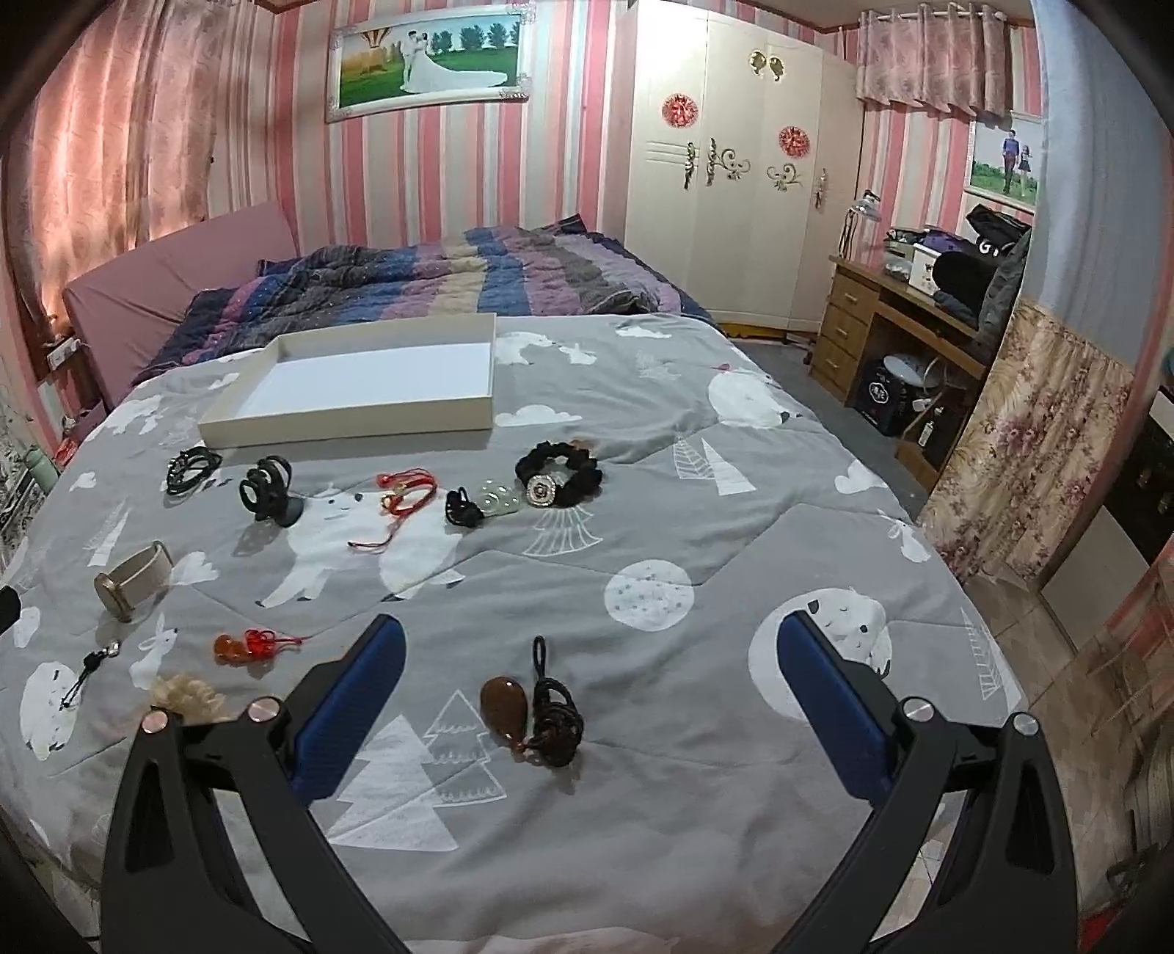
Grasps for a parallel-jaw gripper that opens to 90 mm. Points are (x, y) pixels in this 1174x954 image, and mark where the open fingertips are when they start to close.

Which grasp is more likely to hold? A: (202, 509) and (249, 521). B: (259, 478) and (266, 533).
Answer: B

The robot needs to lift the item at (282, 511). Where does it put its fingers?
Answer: [[252, 496], [296, 504]]

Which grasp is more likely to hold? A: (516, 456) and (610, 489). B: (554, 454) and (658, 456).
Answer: A

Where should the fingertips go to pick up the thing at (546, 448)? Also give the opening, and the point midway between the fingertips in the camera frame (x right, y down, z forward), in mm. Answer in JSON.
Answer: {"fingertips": [[503, 471], [613, 474]], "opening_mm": 88, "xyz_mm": [-24, -7, 358]}

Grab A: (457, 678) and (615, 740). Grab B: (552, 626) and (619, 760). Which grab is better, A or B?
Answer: A

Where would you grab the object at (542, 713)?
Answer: [[477, 673], [598, 751]]

